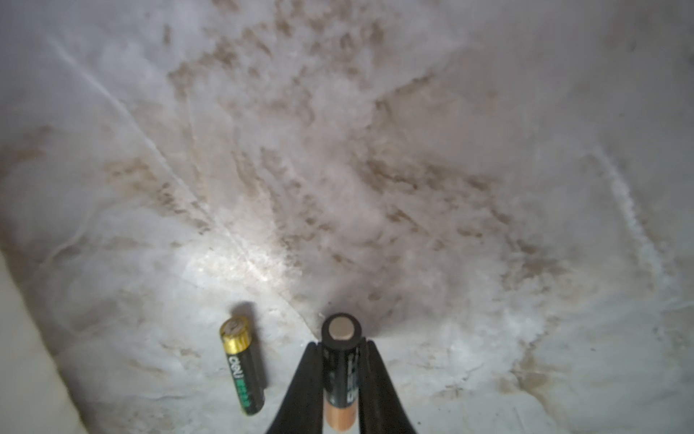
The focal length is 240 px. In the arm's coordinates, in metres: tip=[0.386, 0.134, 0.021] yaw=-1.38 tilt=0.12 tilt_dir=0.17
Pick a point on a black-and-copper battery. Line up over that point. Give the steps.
Black-and-copper battery: pixel (339, 376)
Spot straight below the gripper: (343, 354)
Offset right in the image ≈ -0.001 m
Offset up in the image ≈ 0.003 m
Image right, in the arm's axes = (cos(yaw), sin(yaw)) = (cos(-1.38), sin(-1.38)) = (0.190, -0.982)
Image up, in the arm's axes = (-sin(yaw), cos(yaw)) = (0.982, 0.190)
Move = offset right × image right + offset up × image up = -0.001 × (0.190, -0.982) + 0.003 × (0.982, 0.190) = (0.003, 0.002) m
Goal = tip + move = (0.386, 0.134) + (0.003, 0.002) = (0.389, 0.136) m
Distance to move = √(0.003² + 0.002²) = 0.004 m
Lined up before moving (within 0.02 m)? 0.004 < 0.02, so yes
